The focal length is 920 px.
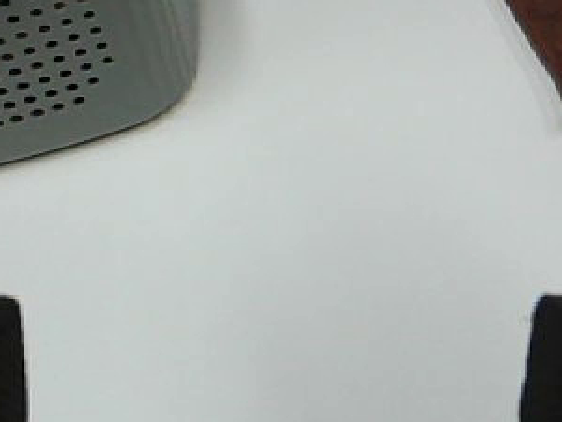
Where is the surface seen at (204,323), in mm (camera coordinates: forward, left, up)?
(415, 34, -50)

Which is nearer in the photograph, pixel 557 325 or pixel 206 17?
pixel 557 325

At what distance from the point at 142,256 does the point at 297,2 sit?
7.14 inches

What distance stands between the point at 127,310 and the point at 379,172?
136 millimetres

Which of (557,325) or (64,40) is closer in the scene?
(557,325)

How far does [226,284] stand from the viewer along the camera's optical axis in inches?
16.73

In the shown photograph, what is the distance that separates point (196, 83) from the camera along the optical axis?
49.9cm

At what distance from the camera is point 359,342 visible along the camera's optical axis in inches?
15.70

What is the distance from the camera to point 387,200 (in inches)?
17.23

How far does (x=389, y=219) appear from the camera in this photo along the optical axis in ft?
1.415

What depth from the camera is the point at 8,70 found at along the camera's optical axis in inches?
16.62

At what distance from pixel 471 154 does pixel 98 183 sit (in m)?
0.187

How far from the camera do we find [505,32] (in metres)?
0.487

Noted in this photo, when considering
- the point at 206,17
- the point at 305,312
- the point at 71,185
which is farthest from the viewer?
the point at 206,17

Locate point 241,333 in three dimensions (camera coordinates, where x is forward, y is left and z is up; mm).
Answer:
(410, 17, -53)

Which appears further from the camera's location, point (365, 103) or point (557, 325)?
point (365, 103)

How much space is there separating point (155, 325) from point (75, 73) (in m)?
0.125

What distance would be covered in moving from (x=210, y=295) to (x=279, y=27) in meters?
0.172

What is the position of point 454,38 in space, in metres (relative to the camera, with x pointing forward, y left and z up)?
(0.491, -0.094, 0.093)

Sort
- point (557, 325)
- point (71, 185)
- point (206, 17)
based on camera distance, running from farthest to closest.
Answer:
point (206, 17), point (71, 185), point (557, 325)

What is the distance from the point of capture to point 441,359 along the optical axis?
0.390 m

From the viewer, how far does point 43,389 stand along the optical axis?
409 millimetres

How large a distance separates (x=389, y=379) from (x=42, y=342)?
0.156 m
